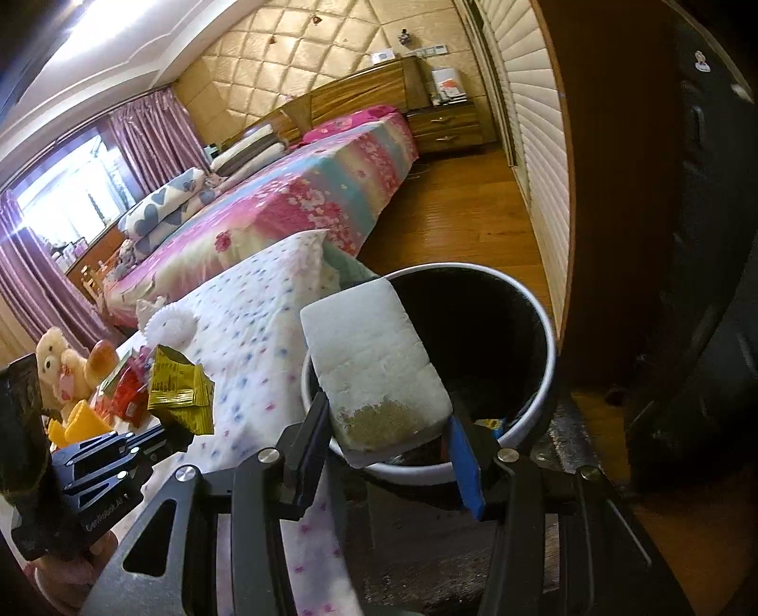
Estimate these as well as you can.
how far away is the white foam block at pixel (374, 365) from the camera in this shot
The camera is 11.7 cm from the white foam block at pixel (374, 365).

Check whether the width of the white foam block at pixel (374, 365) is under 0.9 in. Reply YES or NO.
NO

